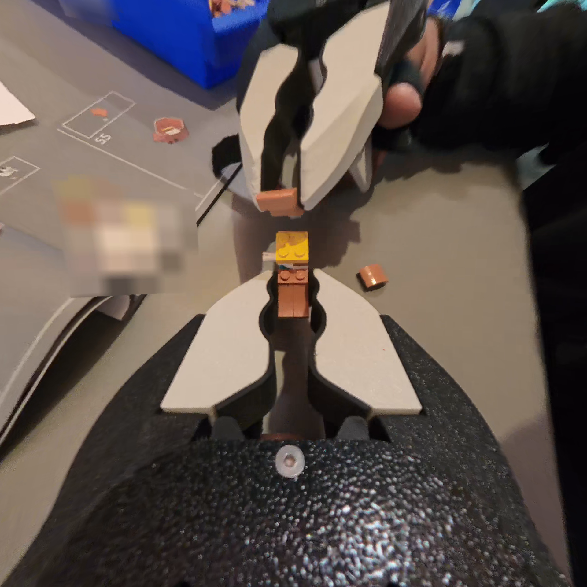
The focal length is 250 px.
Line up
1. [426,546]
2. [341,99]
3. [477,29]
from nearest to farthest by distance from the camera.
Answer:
[426,546]
[341,99]
[477,29]

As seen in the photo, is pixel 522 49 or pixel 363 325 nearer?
pixel 363 325

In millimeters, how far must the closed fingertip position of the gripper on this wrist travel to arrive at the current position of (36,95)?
246

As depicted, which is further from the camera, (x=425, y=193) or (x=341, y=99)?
(x=425, y=193)

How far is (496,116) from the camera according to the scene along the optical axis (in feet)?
0.82

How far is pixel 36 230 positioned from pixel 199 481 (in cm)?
18.3

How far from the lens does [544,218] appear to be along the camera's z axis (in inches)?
10.28

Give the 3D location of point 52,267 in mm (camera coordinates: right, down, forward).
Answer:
(-111, -12, 113)

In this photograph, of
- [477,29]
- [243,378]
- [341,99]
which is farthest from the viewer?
[477,29]

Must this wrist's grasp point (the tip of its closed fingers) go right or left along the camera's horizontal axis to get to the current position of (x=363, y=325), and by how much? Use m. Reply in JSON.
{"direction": "right", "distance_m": 0.026}

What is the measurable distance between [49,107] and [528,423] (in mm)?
427

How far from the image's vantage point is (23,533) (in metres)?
0.10

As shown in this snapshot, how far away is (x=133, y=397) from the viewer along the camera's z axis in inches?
2.54

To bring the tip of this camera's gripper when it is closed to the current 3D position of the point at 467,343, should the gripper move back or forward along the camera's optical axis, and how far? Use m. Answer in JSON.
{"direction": "forward", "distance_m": 0.051}

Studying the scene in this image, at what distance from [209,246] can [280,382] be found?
0.342 feet

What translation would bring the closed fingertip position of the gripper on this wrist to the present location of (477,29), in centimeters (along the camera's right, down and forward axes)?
(15.7, -21.4, 6.7)

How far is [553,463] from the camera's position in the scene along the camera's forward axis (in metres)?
0.17

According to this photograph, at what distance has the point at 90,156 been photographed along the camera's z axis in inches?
6.97

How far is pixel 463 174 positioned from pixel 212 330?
0.34 m

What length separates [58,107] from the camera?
18.9cm

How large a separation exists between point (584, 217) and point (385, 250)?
0.18 meters

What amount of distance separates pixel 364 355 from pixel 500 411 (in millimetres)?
174

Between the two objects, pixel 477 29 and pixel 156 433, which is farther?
pixel 477 29

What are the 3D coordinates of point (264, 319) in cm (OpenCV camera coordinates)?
(-1.1, 1.0, 9.6)

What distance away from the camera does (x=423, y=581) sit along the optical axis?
36mm

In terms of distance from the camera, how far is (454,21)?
20.2 centimetres

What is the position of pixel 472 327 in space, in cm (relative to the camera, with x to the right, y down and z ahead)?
(14.6, 2.8, 20.1)
